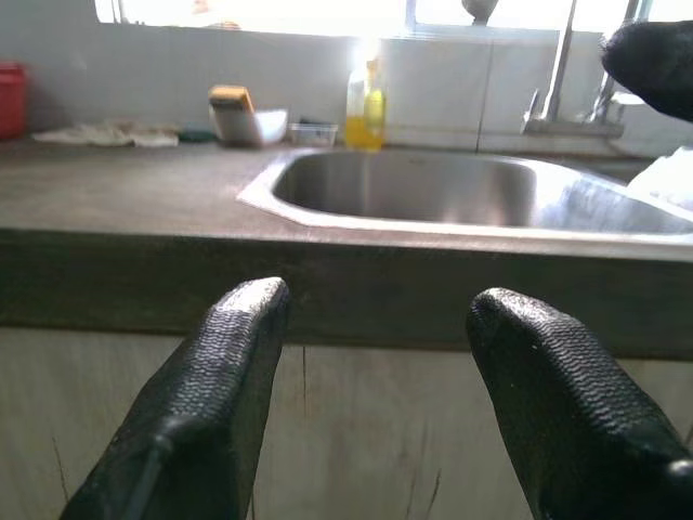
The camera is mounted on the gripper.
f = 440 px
Depth estimate for pixel [293, 498], please.
A. 36.3 in
B. 78.7 in
C. 16.8 in
D. 170.5 in
=> C
Find the real distance, not the image one, between pixel [371, 463] and pixel [50, 345].
A. 11.6 in
B. 2.6 in
C. 5.5 in
D. 1.2 in
=> A
Give an estimate of the distance between pixel [65, 445] and pixel [388, 451].
A. 18.9 in
B. 30.3 in
C. 11.8 in
D. 7.4 in
=> C
For this image, determine the depth of pixel [371, 463].
A. 6.7 in
B. 15.9 in
C. 10.3 in
=> B
Which has more distance from the camera: pixel [171, 307] or pixel [388, 451]?
A. pixel [171, 307]
B. pixel [388, 451]
=> B
